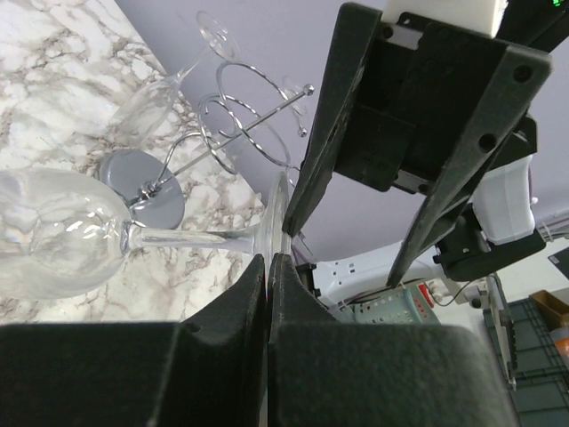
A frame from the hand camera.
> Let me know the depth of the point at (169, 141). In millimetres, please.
Maybe 646 millimetres.
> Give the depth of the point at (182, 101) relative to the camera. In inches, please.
28.9 inches.
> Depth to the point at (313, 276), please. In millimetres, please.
I'd say 594 millimetres.
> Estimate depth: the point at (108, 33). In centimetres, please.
Looks like 62.6 centimetres.
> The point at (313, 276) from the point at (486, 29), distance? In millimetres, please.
Straight line: 467 millimetres.
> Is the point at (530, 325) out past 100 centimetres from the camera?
yep
